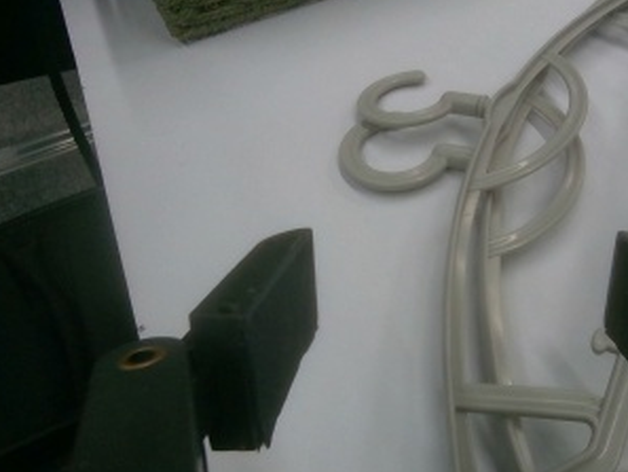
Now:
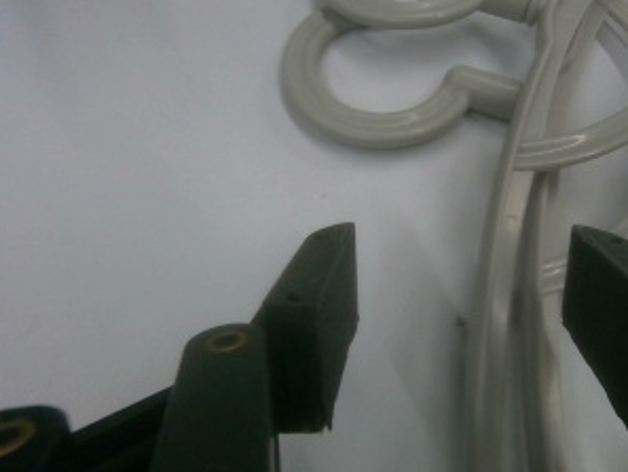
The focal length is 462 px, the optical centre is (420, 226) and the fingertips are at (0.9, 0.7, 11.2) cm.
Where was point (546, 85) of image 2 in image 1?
[487, 147]
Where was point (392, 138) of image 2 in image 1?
[402, 184]
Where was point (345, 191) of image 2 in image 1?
[375, 217]
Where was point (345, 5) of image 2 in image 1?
[375, 118]
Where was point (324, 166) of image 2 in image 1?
[363, 204]
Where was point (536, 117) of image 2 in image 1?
[481, 163]
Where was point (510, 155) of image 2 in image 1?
[465, 184]
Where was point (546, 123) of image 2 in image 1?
[488, 167]
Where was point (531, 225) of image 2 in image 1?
[480, 220]
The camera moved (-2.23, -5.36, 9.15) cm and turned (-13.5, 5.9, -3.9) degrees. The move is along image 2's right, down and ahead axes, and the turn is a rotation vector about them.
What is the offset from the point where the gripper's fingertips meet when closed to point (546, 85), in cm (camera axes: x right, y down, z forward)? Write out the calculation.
Same point in image 1: (487, 147)
Lens distortion: small
Corrected for the turn = (487, 147) rotated by (13.5, -5.9, 3.9) degrees = (451, 33)
Shift in x = 451 - 546 = -95 px
Pixels from centre = 451 - 420 = 31 px
Depth = (focal length * move right - pixels from centre * move ahead) / shift = (462 * (-2.23) - 31 * 9.15) / (-95) = (-1030.26 - 283.65) / (-95) = -1313.91 / (-95) = 13.8 cm
Right of the camera = (x - centre x) * depth / focal length = (546 - 420) * 13.8 / 462 = 3.8 cm
Down from the camera = (y - centre y) * depth / focal length = (85 - 226) * 13.8 / 462 = -4.2 cm
Offset = (right, down, depth) - fingertips = (3.8, -4.2, 13.8) - (0.9, 0.7, 11.2) = (2.9, -4.9, 2.6) cm
If I closed now, would that point be between the fingertips? no
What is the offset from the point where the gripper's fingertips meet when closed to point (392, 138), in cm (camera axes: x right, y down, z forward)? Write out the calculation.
Same point in image 1: (402, 184)
Lens distortion: small
Corrected for the turn = (402, 184) rotated by (13.5, -5.9, 3.9) degrees = (359, 66)
Shift in y = 66 - 138 = -72 px
Pixels from centre = 66 - 226 = -160 px
Depth = (focal length * move down - pixels from centre * move ahead) / shift = (462 * (-5.36) - (-160) * 9.15) / (-72) = (-2476.32 - (-1464)) / (-72) = -1012.32 / (-72) = 14.1 cm
Right of the camera = (x - centre x) * depth / focal length = (392 - 420) * 14.1 / 462 = -0.9 cm
Down from the camera = (y - centre y) * depth / focal length = (138 - 226) * 14.1 / 462 = -2.7 cm
Offset = (right, down, depth) - fingertips = (-0.9, -2.7, 14.1) - (0.9, 0.7, 11.2) = (-1.8, -3.4, 2.9) cm
If I closed now, would that point be between the fingertips? no
